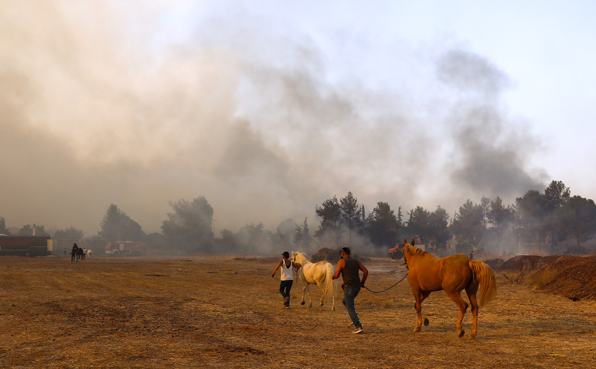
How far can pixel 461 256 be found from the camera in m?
9.48

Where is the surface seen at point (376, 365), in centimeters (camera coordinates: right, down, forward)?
(140, 323, 695)

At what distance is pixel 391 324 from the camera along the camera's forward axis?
11.3 meters

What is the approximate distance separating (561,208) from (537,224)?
669cm

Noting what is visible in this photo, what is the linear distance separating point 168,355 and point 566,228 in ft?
276

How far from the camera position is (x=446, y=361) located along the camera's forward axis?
7.16 meters

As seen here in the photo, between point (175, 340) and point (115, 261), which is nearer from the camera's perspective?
point (175, 340)

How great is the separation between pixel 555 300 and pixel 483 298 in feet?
35.9

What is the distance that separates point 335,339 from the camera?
30.1ft

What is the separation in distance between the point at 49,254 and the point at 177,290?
6657cm

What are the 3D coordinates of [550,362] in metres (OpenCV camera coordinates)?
(4.61, 3.25, 7.11)

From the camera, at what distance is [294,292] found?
20203mm

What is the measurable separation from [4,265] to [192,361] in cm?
4229

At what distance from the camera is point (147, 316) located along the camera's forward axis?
39.7 ft

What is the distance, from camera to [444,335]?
9.51 metres

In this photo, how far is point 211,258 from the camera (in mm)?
77625

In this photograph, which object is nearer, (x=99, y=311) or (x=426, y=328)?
(x=426, y=328)

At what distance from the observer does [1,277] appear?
83.3ft

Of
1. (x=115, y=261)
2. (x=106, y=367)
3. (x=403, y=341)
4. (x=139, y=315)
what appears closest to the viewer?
(x=106, y=367)

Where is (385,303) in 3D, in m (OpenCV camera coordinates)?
(3.54, 4.82, 15.74)

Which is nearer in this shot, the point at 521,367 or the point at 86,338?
the point at 521,367

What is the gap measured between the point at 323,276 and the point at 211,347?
6.63 metres

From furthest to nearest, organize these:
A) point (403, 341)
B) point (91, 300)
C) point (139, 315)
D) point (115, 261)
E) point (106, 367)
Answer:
point (115, 261)
point (91, 300)
point (139, 315)
point (403, 341)
point (106, 367)
